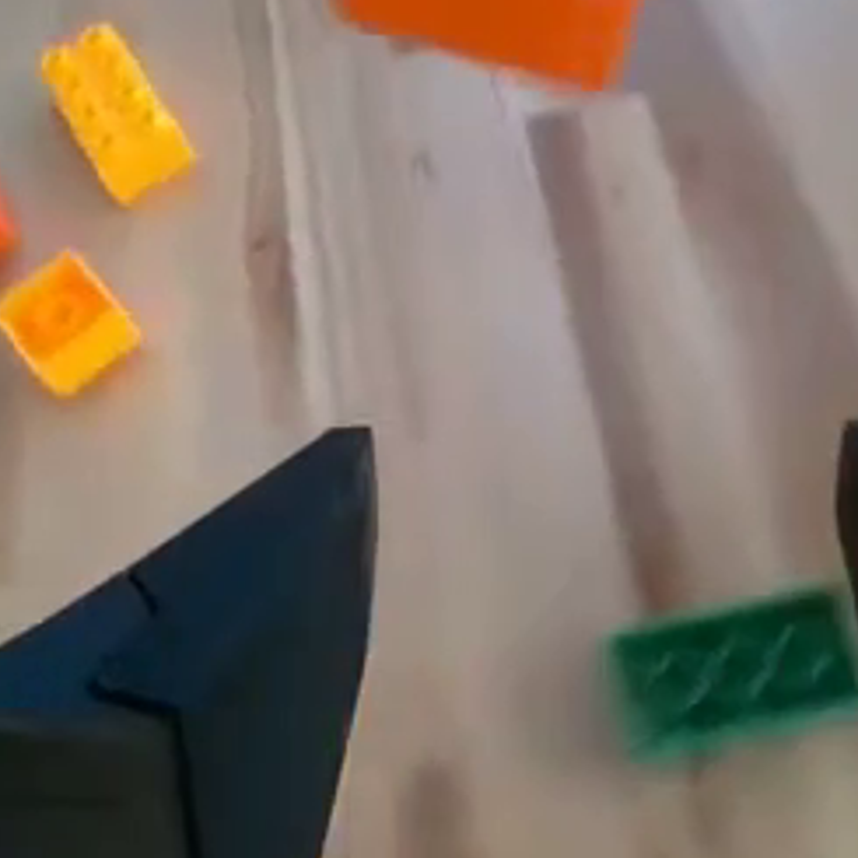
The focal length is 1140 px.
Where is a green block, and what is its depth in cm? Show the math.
Position in the image: (737, 674)
Edges: (724, 611), (754, 737)
Apparent size = sqrt((754 - 724)**2 + (737 - 611)**2) = 130 px
True size ~ 3.1 cm
Distance = focal length * true size / apparent size = 1140 * 3.1 / 130 = 27.2 cm
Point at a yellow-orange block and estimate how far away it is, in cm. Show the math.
Position in the image: (57, 313)
Edges: (31, 278), (100, 370)
Apparent size = sqrt((100 - 31)**2 + (370 - 278)**2) = 115 px
True size ~ 3.8 cm
Distance = focal length * true size / apparent size = 1140 * 3.8 / 115 = 37.7 cm
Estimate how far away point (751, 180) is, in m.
0.383
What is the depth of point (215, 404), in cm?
36.1
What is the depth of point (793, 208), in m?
0.376
